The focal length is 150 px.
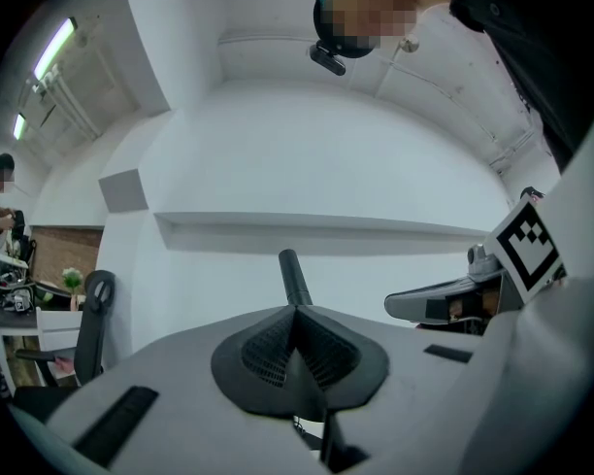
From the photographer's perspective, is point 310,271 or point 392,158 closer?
point 310,271

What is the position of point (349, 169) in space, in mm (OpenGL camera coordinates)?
(285, 363, -718)

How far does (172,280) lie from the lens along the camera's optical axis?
60.9 cm

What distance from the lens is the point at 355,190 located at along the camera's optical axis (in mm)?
677

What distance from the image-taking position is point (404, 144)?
2.908ft

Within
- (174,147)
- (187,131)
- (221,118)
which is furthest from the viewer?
(221,118)

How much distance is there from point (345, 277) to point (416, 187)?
719mm

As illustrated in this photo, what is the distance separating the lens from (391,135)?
0.899m

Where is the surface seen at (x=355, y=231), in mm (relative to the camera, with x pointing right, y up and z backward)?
(323, 31, -775)

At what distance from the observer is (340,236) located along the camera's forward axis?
2.525 ft

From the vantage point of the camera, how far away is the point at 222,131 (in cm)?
74.4

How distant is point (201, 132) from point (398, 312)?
1.231 meters

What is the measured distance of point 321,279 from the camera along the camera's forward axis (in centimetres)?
69.2

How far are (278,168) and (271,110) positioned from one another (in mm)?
616

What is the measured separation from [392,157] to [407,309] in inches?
41.38

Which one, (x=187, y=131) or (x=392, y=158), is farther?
(x=392, y=158)

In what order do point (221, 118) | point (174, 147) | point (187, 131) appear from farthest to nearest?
point (221, 118) > point (187, 131) > point (174, 147)

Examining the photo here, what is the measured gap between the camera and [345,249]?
75.0 cm

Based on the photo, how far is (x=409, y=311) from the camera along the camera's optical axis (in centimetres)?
11.5

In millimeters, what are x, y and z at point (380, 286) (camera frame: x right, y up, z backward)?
(446, -260, -703)

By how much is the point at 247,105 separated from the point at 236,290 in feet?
4.254

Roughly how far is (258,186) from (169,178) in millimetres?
506
